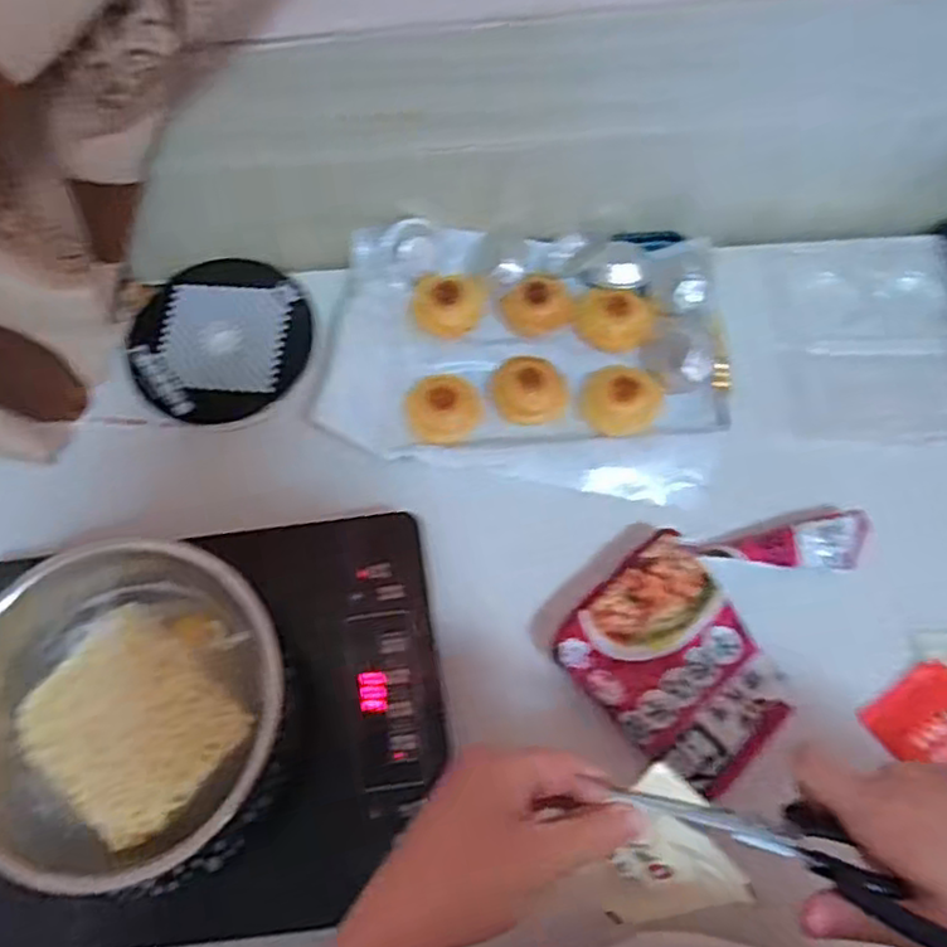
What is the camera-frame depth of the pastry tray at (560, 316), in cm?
74.3
